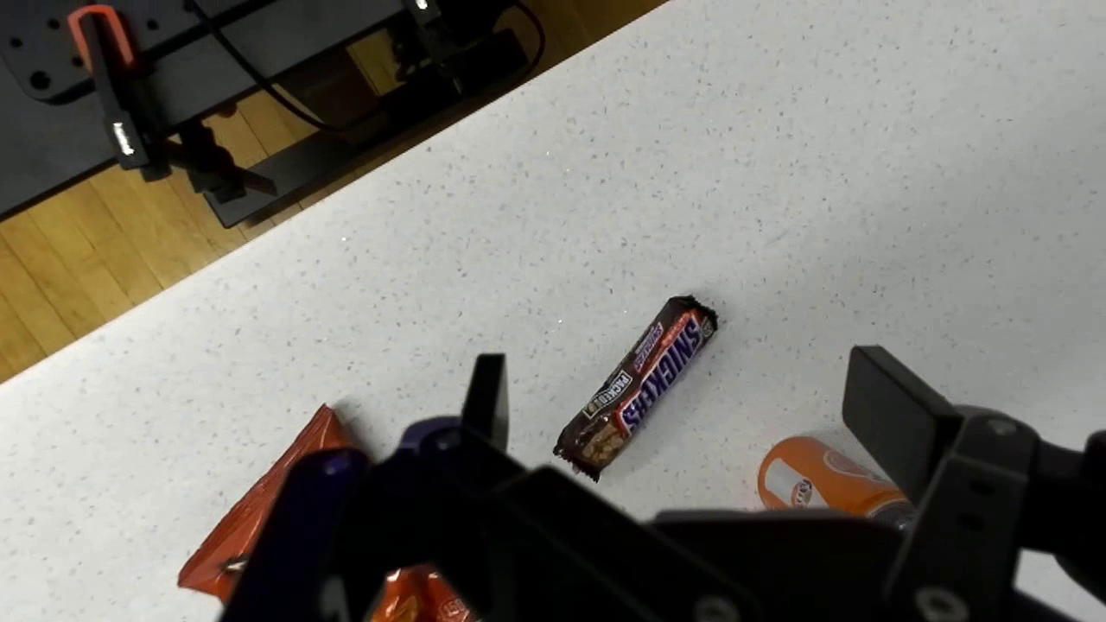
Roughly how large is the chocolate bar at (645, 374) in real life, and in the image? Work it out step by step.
True span ≈ 12.1 cm
Edges: (572, 464), (702, 305)
Apparent span = sqrt((702 - 572)^2 + (464 - 305)^2) = 205 px
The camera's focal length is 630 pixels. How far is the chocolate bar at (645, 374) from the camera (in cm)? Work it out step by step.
Depth = focal length * true span / apparent span = 630 * 12.1 / 205 = 37.2 cm
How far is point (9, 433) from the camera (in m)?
0.354
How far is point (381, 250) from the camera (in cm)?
37.4
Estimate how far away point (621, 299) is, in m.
0.398
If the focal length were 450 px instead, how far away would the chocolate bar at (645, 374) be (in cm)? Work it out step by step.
Depth = focal length * true span / apparent span = 450 * 12.1 / 205 = 26.6 cm
